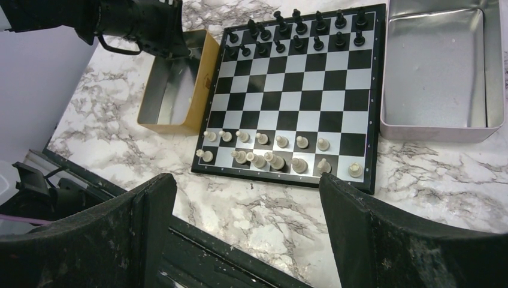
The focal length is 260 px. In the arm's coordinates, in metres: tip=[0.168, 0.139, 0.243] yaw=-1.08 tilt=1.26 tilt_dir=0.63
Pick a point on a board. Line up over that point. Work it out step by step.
Board: at (293, 93)
Where the gripper would land: (320, 214)
Gap right in the picture ≈ -0.019 m
Gap up in the picture ≈ 0.178 m
Picture right, in the arm's axes = (cos(yaw), sin(yaw)) = (cos(-1.08), sin(-1.08)) = (0.471, -0.882)
Picture up, in the arm's axes = (-sin(yaw), cos(yaw)) = (0.882, 0.471)
Move = gap right × picture right + gap up × picture up = -0.019 × (0.471, -0.882) + 0.178 × (0.882, 0.471) = (0.148, 0.101) m
New position = tip + move = (0.168, 0.139) + (0.148, 0.101) = (0.316, 0.240) m
Length of the move = √(0.148² + 0.101²) = 0.179 m
Lined up already (within 0.02 m)? 0.179 ≥ 0.02, so no
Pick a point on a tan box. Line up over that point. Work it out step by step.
Tan box: at (177, 90)
Where the gripper would land: (320, 214)
Gap right in the picture ≈ -0.258 m
Gap up in the picture ≈ 0.251 m
Picture right, in the arm's axes = (cos(yaw), sin(yaw)) = (cos(-1.08), sin(-1.08)) = (0.471, -0.882)
Picture up, in the arm's axes = (-sin(yaw), cos(yaw)) = (0.882, 0.471)
Move = gap right × picture right + gap up × picture up = -0.258 × (0.471, -0.882) + 0.251 × (0.882, 0.471) = (0.100, 0.346) m
New position = tip + move = (0.168, 0.139) + (0.100, 0.346) = (0.268, 0.485) m
Length of the move = √(0.100² + 0.346²) = 0.360 m
Lined up already (within 0.02 m)? 0.360 ≥ 0.02, so no
